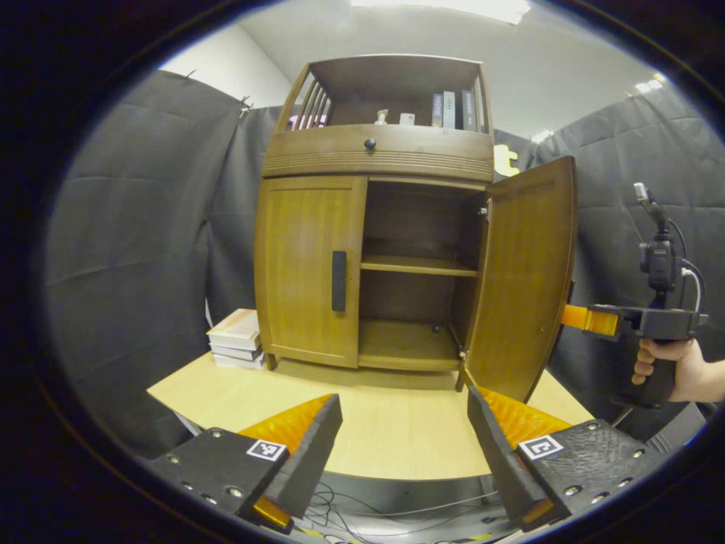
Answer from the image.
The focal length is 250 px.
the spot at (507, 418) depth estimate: 8.7 centimeters
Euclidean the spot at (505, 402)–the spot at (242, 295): 105.2 centimeters
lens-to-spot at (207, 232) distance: 91.5 centimeters
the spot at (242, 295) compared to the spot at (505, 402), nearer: The spot at (505, 402)
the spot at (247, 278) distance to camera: 95.0 centimeters
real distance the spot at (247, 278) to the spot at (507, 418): 103.5 centimeters
